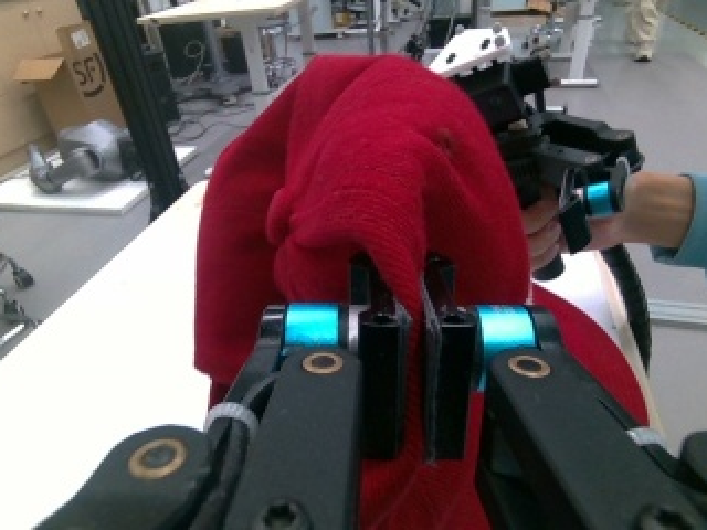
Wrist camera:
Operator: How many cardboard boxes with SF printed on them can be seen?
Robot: One box
Operator: For this image, determine the depth of the red cloth seen at [381, 188]. (in m)
Robot: 0.096
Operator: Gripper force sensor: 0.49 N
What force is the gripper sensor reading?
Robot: 0.49 N
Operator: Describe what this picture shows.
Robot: A black gripper with shiny blue parts is at a piece of red fabric over a white table, while a person's hand holds another black device behind it in a workshop-like room.
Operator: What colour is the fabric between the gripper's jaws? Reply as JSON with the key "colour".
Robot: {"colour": "red"}
